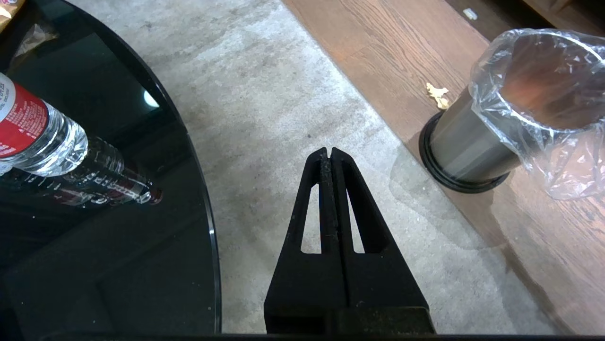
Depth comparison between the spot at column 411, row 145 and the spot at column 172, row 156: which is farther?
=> the spot at column 411, row 145
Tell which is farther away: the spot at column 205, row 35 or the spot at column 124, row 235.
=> the spot at column 205, row 35
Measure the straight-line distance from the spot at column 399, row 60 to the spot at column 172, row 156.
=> 78.0cm
